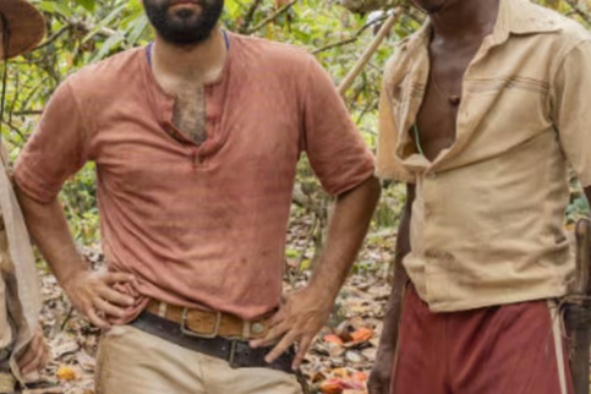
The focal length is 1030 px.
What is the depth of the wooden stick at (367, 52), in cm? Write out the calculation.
Edges: (400, 8), (339, 93)
True size ≈ 35.7 cm
Apparent size = √((400 − 339)² + (93 − 8)²) = 105 px
Distance = focal length × true size / apparent size = 1030 × 35.7 / 105 = 350.2 cm
